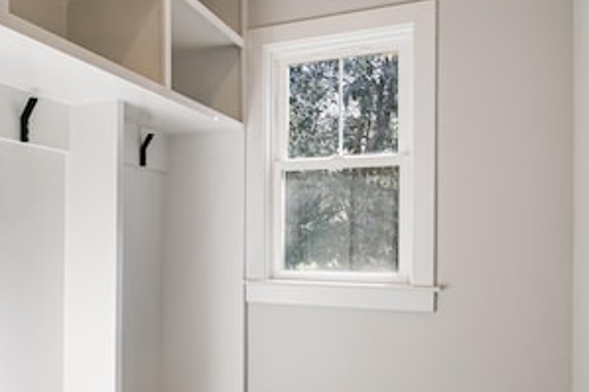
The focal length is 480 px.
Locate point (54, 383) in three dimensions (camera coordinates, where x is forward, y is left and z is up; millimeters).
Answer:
(1741, 936, -729)

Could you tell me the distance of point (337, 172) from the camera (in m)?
2.34

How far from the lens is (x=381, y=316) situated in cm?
215

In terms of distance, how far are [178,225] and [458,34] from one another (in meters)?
1.56

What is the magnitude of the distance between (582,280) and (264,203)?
1.33m

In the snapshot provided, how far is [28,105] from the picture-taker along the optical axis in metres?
1.66

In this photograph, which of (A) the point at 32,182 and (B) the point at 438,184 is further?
(B) the point at 438,184

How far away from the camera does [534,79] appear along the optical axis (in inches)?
80.4

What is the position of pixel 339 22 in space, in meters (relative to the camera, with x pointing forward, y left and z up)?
(2.29, -0.19, 0.78)

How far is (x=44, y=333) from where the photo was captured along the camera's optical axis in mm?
1713

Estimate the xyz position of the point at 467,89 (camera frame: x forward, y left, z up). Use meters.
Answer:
(2.12, -0.71, 0.43)

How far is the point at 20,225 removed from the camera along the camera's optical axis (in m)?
1.65

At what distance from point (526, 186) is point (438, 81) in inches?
22.4

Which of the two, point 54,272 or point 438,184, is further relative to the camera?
point 438,184

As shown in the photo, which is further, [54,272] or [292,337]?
[292,337]

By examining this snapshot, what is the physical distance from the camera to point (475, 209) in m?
2.07

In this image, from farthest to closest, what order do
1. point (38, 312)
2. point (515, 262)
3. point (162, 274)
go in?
point (162, 274)
point (515, 262)
point (38, 312)

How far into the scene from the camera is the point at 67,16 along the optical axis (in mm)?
1881

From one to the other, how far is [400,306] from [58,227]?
146 cm

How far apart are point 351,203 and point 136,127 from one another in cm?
107

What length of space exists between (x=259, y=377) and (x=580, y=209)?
1542 millimetres

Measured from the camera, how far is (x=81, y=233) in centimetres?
181

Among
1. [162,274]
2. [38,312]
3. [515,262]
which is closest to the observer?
[38,312]
